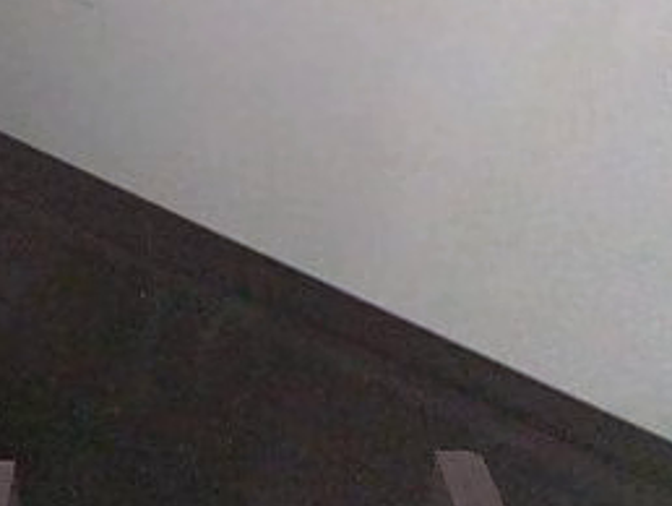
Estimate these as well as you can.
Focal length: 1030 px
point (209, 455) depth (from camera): 33.7 cm
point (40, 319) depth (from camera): 35.1 cm
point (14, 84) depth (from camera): 75.4 cm
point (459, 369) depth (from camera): 42.8 cm
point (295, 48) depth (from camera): 70.8 cm
